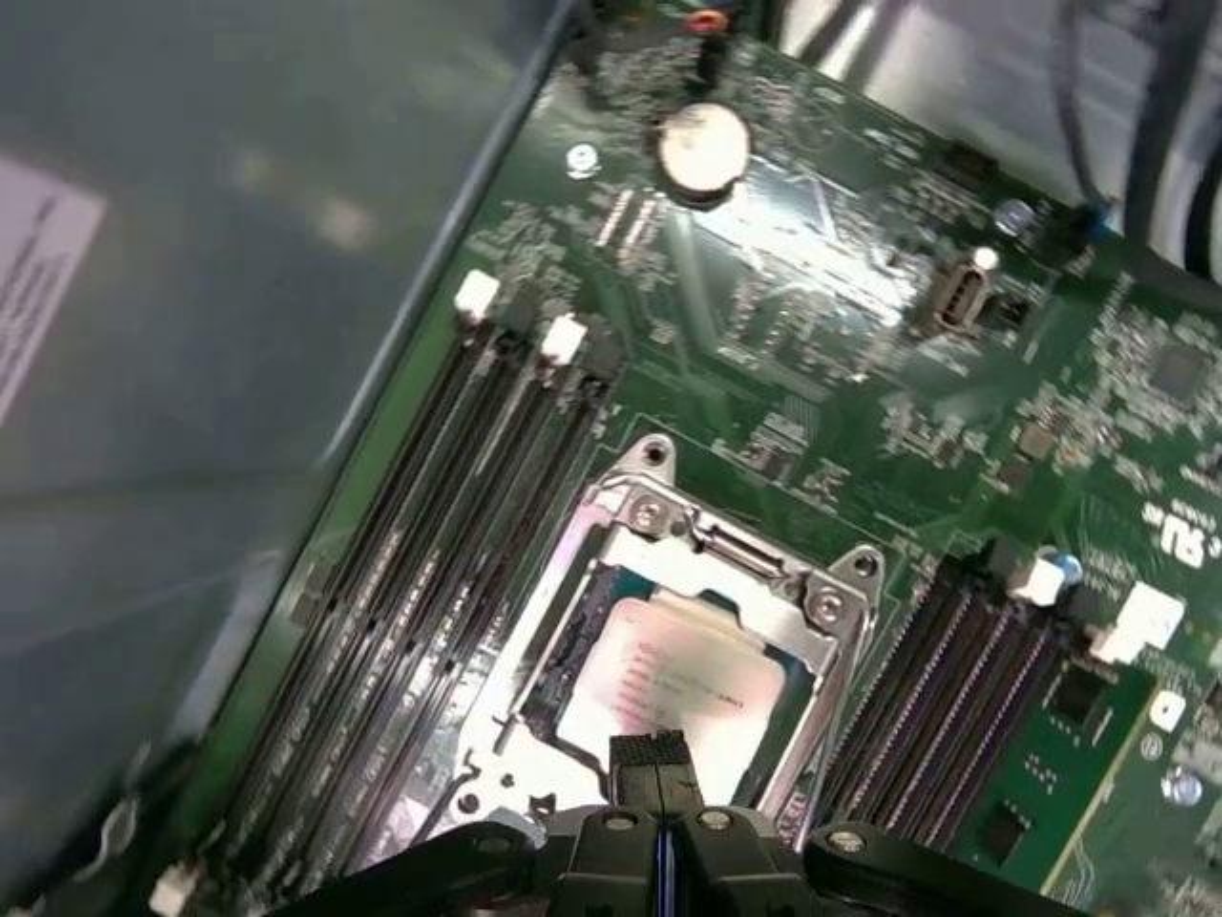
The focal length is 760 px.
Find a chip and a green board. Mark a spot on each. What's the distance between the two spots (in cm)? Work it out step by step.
Chip: at (1177, 373), depth ≈ 17.6 cm
Green board: at (842, 425), depth ≈ 17.7 cm
Gap across the image ≈ 8.0 cm
Depth gap = 17.7 - 17.6 = 0.1 cm
Total distance = √(gap across the image² + depth gap²) = √(8.0² + 0.1²) = 8.0 cm
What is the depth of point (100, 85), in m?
0.067
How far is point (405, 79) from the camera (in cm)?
11.9
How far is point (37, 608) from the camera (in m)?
0.097
